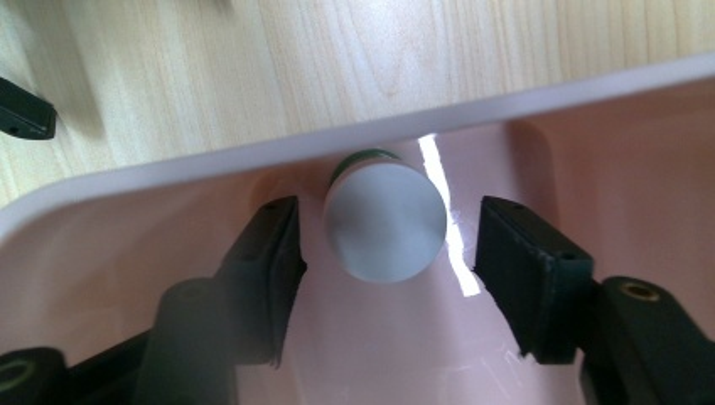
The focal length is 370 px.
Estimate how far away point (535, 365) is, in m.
0.186
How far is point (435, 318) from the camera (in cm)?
18.2
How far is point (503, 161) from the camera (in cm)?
17.0
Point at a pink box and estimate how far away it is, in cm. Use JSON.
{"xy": [211, 166], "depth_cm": 4.4}
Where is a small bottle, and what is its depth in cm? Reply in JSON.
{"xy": [387, 223], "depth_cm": 11.8}
